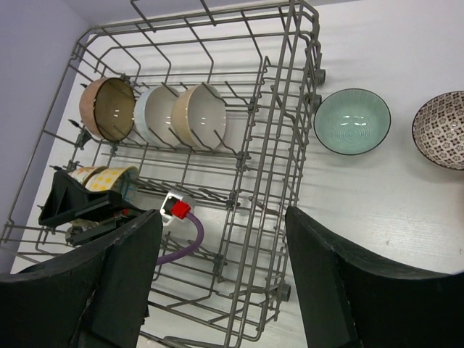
I'd like to know the width of the pale teal bowl at (351,122). Measure in centimeters.
=> 11
Tell me the distance between the camera and the pale teal bowl at (351,122). Measure in centimeters.
=> 47
Which would the camera see as farther away: the dark speckled bowl at (441,130) or the brown bowl at (107,109)?
=> brown bowl
Work out how far the beige bowl at (200,116) is from the pale teal bowl at (351,122). Measure in centimeters.
=> 26
